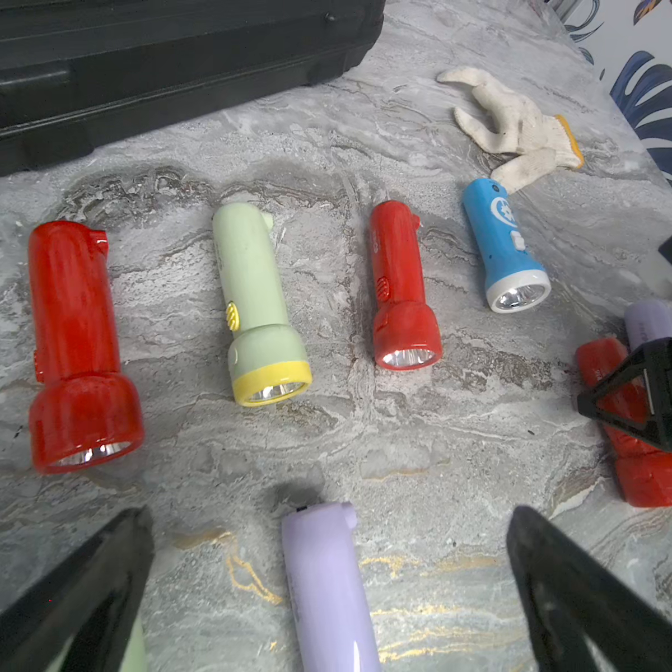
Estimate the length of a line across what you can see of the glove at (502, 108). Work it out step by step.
Physical span: about 13.4 cm
Opposite edges: (477, 69), (544, 174)
Apparent span = sqrt((544 - 477)^2 + (174 - 69)^2) = 125 px
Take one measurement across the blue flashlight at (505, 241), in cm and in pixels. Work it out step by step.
Physical span: about 11.7 cm
Opposite edges: (490, 179), (523, 310)
Apparent span = sqrt((523 - 490)^2 + (310 - 179)^2) = 135 px
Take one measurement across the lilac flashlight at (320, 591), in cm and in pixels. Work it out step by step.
Physical span: about 3.7 cm
Opposite edges: (290, 597), (363, 585)
Apparent span = sqrt((363 - 290)^2 + (597 - 585)^2) = 74 px
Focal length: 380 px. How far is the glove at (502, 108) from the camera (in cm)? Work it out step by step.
Depth = focal length * physical span / apparent span = 380 * 13.4 / 125 = 40.7 cm
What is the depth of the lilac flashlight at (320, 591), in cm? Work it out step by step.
Depth = focal length * physical span / apparent span = 380 * 3.7 / 74 = 19.0 cm
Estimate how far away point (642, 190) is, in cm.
49.7
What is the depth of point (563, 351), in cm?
33.8
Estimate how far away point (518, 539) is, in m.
0.09
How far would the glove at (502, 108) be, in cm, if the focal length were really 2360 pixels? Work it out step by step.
Depth = focal length * physical span / apparent span = 2360 * 13.4 / 125 = 253.0 cm
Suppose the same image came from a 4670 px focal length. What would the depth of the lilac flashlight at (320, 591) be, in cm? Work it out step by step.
Depth = focal length * physical span / apparent span = 4670 * 3.7 / 74 = 233.5 cm
